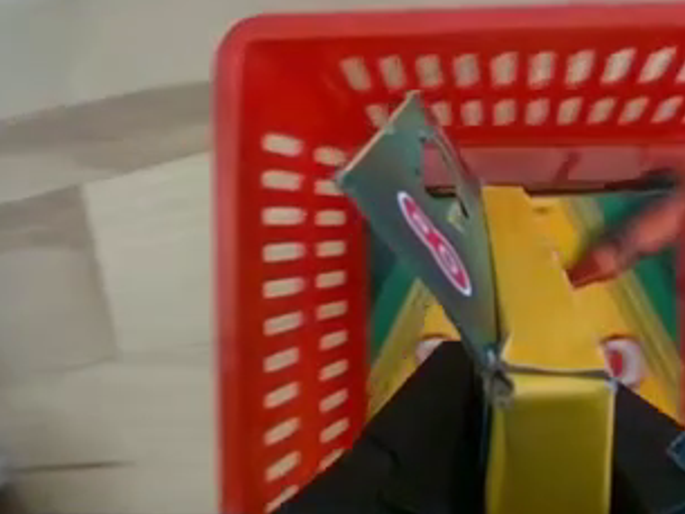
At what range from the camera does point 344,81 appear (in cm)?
13.9

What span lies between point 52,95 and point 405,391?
5.97 inches

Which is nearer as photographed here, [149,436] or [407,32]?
[407,32]

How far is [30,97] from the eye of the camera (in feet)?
0.658

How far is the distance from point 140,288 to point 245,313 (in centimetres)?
7.2

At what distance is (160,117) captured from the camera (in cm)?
19.3

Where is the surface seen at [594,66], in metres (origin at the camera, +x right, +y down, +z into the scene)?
(0.045, -0.034, 0.126)

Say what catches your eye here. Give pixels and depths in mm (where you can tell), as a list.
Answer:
- small yellow cardboard box [542,479]: 63 mm
- red plastic mesh tray [555,34]

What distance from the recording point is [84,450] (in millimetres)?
201

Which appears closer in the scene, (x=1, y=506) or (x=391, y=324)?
(x=391, y=324)

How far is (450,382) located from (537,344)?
0.068ft

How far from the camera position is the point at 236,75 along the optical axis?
0.414 ft

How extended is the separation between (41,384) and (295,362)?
0.088 meters

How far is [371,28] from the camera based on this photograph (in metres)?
0.122

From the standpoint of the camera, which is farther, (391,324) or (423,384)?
(391,324)

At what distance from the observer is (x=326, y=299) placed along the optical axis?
163 millimetres

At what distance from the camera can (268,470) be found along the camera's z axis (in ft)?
0.461

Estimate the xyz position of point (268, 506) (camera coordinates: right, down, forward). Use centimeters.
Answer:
(-1.4, 4.7, 14.0)
